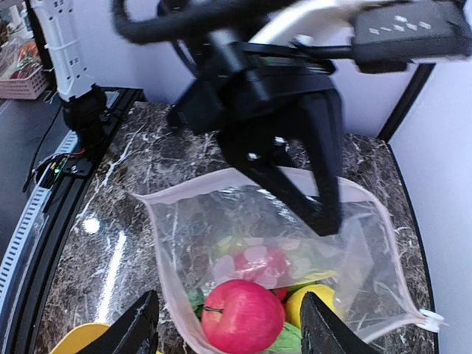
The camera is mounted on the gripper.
[request] am I lined up on the red apple @ 243,316 to within 40 millimeters
[reply] No
[request] How much more must the gripper move forward for its fingers to be level with the red apple @ 243,316?
[reply] Roughly 58 millimeters
